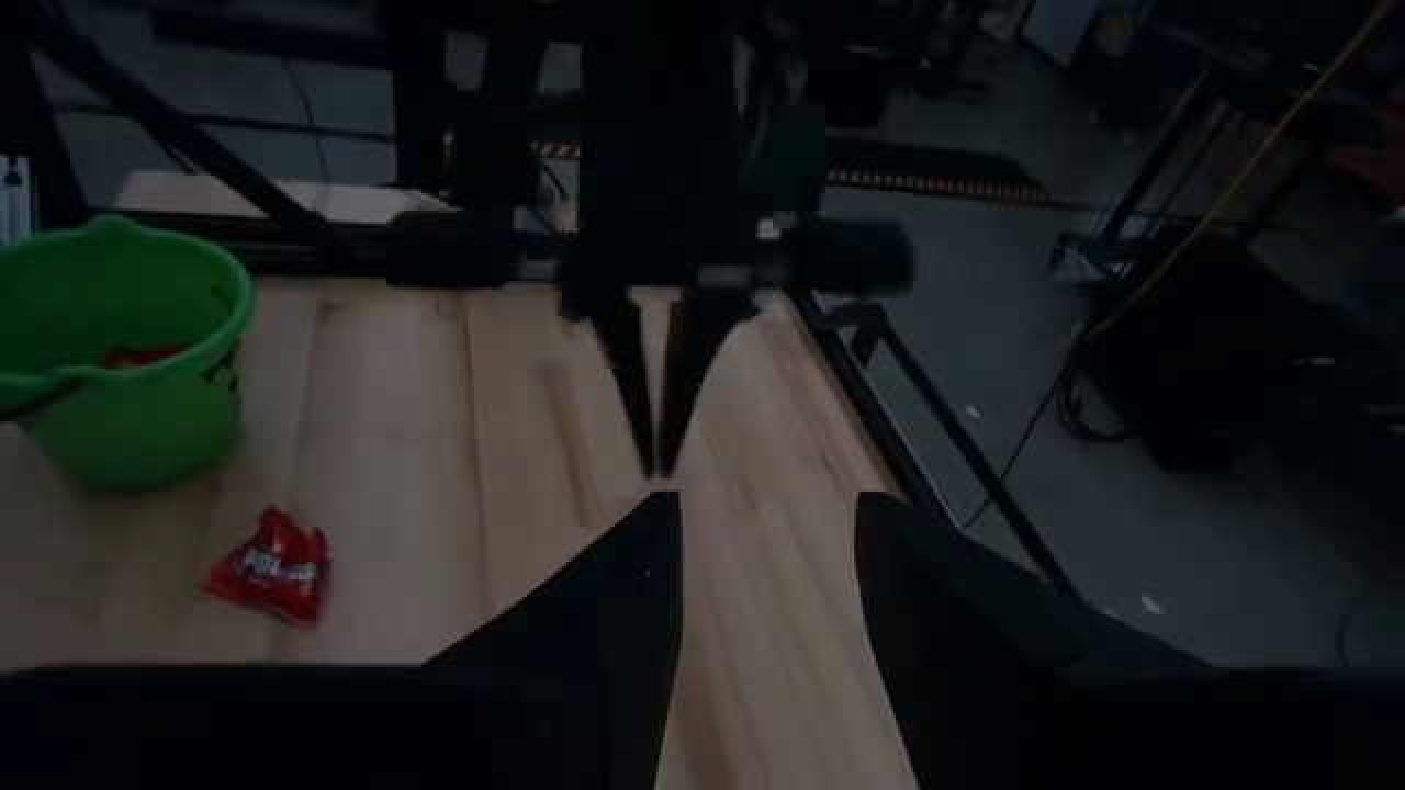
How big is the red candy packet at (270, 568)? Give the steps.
Physical span ~ 6.2 cm
Edges: (258, 607), (287, 517)
Span in the image = sqrt((287 - 258)**2 + (607 - 517)**2) = 95 px
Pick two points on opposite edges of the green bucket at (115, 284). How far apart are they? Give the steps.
Physical span ~ 18.7 cm
Edges: (127, 220), (127, 488)
Span in the image = 488 - 220 = 268 px
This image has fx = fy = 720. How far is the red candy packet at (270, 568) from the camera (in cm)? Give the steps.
Depth = focal length * physical span / span in the image = 720 * 6.2 / 95 = 47.0 cm
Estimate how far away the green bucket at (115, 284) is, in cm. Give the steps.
Depth = focal length * physical span / span in the image = 720 * 18.7 / 268 = 50.2 cm
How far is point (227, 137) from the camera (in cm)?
247.6
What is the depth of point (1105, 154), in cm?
460.4
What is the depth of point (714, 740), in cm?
47.6
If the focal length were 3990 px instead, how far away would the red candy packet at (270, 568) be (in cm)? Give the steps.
Depth = focal length * physical span / span in the image = 3990 * 6.2 / 95 = 260.4 cm
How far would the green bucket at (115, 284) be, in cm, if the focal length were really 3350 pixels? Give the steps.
Depth = focal length * physical span / span in the image = 3350 * 18.7 / 268 = 233.8 cm
